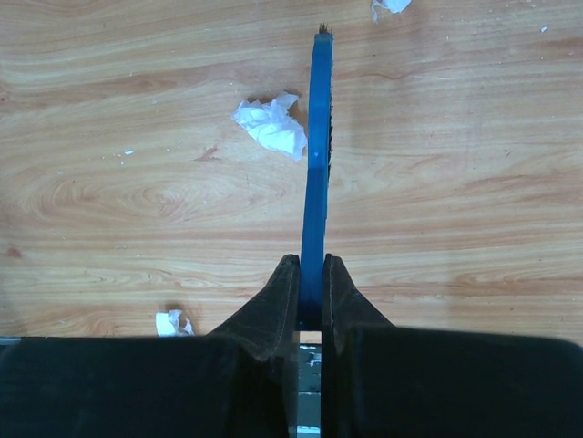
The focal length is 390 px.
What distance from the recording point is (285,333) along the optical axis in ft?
0.259

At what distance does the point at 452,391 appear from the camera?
0.031 metres

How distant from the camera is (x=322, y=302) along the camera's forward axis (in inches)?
4.10

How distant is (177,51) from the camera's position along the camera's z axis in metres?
0.301

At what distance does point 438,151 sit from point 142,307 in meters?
0.336

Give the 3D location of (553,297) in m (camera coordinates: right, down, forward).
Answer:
(0.224, 0.067, 0.322)

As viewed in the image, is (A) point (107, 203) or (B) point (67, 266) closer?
(A) point (107, 203)

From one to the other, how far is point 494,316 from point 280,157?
0.775 feet

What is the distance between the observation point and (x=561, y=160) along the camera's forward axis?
275 mm

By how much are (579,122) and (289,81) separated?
8.25 inches

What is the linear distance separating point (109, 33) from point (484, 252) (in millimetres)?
347

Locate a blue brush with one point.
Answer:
(317, 137)

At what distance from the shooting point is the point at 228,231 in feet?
1.185

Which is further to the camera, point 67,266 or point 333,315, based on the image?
point 67,266

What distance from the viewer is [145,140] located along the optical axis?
33.9 centimetres

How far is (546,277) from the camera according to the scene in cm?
31.6

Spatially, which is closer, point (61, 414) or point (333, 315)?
point (61, 414)

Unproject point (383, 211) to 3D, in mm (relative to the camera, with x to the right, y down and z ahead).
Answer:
(77, -6, 321)
